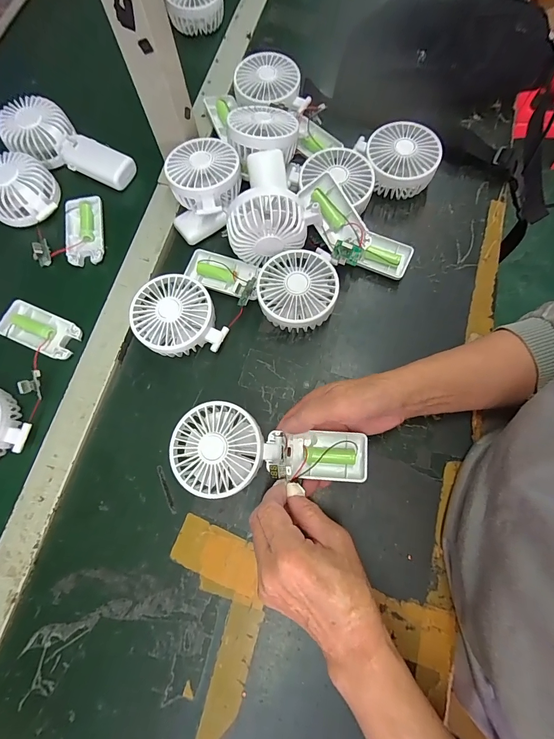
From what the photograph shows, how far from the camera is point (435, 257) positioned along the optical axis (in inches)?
16.36

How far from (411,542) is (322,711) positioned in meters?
0.161

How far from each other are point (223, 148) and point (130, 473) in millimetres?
387

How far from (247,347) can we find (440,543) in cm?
27.9

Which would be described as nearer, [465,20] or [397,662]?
[397,662]

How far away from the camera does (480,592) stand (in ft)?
0.824

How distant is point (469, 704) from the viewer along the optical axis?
0.314m

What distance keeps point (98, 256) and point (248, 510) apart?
35.0cm

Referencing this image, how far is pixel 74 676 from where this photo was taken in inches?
12.33

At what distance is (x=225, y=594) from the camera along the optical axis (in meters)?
0.327

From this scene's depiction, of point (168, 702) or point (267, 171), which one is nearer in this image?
point (168, 702)

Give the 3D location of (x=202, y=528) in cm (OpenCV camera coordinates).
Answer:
(-7.4, 15.8, 34.5)

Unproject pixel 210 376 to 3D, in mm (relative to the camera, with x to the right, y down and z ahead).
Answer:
(-76, 7, 392)

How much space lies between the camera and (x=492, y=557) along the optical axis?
0.830 ft

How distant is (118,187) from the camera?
1.498ft

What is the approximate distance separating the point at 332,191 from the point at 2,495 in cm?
47.8

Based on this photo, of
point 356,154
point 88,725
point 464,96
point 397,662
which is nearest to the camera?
point 397,662

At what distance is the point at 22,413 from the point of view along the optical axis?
379 mm

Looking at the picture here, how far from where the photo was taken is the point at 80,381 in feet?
1.262

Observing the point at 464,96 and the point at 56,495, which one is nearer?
the point at 56,495

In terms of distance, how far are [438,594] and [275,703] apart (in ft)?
0.565

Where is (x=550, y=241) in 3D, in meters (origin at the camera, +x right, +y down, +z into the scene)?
(0.913, -0.428, 1.156)

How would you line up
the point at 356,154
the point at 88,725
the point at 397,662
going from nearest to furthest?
the point at 397,662, the point at 88,725, the point at 356,154
